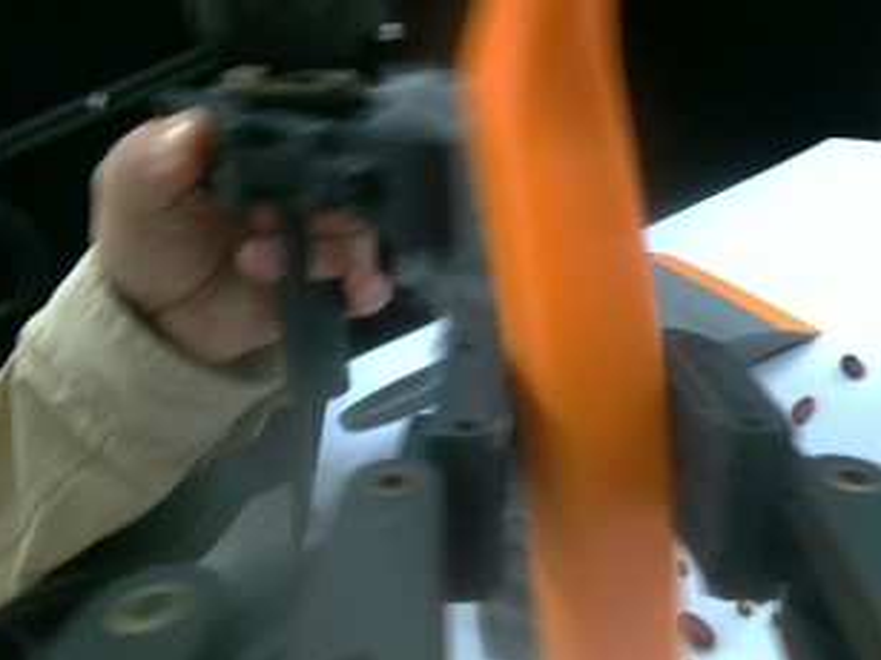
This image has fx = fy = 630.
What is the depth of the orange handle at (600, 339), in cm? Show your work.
True size ≈ 2.1 cm
Opposite edges: (510, 352), (655, 332)
Size in the image = √((655 - 510)² + (352 - 332)²) = 146 px
Distance from the camera = focal length · true size / size in the image = 630 · 2.1 / 146 = 9.1 cm
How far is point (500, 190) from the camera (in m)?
0.088
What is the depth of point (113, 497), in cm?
28.3
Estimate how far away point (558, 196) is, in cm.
8.7
